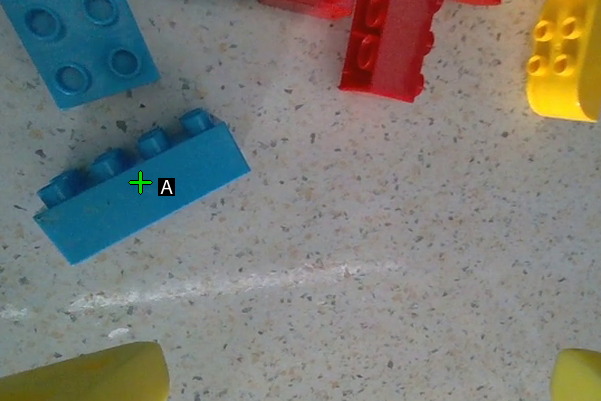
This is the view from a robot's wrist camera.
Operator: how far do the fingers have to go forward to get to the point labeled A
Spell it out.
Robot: six centimetres
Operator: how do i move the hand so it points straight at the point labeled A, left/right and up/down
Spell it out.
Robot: seven centimetres to the left; two centimetres up
